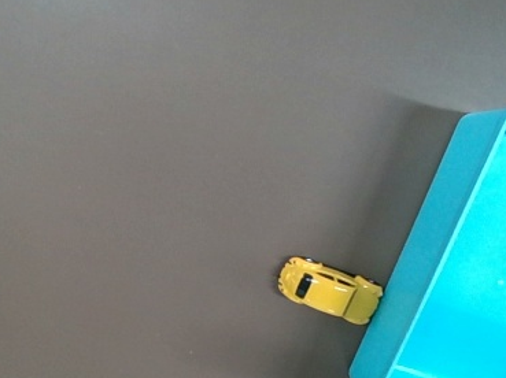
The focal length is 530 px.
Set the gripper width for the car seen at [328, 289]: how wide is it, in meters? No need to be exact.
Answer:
Roughly 0.05 meters.
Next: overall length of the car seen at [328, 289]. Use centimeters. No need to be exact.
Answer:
Somewhere around 11 centimeters.
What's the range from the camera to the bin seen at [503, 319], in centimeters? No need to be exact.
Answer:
Approximately 57 centimeters.
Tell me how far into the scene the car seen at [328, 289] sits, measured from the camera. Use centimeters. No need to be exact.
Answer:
The camera is 53 centimeters from the car seen at [328, 289].
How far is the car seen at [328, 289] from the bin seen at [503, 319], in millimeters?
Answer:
The distance is about 206 millimeters.
